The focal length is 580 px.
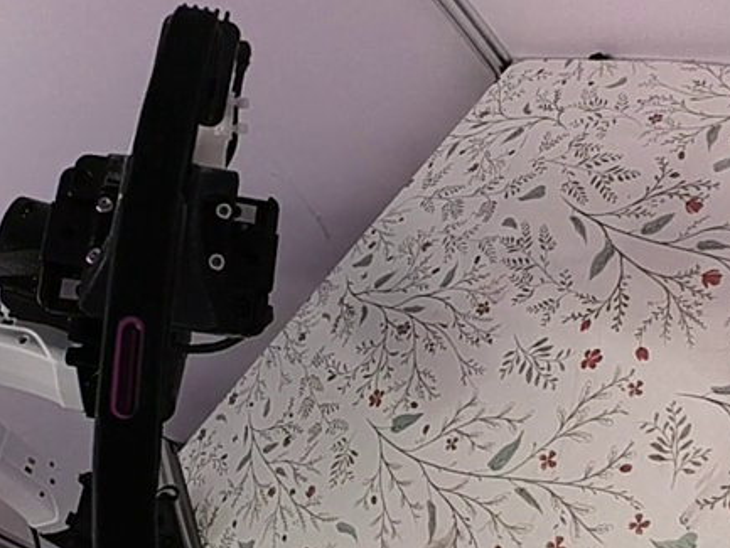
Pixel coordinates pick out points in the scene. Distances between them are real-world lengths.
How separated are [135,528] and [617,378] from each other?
34.6 centimetres

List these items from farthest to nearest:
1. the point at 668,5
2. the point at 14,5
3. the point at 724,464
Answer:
the point at 14,5
the point at 668,5
the point at 724,464

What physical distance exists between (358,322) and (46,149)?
0.415m

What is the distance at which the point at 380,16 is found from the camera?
724 mm

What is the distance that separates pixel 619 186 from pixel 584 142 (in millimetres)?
89

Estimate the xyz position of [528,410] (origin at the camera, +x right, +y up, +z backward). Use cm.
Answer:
(11.9, -9.7, -39.7)

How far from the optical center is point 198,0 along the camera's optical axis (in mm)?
620

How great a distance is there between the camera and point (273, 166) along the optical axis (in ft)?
2.362

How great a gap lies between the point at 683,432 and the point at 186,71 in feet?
1.078

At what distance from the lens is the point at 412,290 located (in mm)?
581

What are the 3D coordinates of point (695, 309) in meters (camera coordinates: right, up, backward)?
(0.226, -0.020, -0.349)

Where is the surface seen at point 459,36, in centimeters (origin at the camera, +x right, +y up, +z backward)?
(13.9, 34.5, -78.2)

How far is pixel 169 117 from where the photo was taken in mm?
119

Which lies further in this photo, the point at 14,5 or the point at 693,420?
the point at 14,5

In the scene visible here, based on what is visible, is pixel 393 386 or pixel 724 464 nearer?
pixel 724 464

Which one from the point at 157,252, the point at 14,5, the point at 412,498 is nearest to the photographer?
the point at 157,252

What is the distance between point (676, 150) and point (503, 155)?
213 mm

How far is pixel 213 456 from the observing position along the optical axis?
2.096ft

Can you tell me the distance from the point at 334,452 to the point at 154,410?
429mm

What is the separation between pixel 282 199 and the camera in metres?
0.738

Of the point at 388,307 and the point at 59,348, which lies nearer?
the point at 59,348

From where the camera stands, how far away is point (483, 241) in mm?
554

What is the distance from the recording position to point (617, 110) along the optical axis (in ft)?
1.743
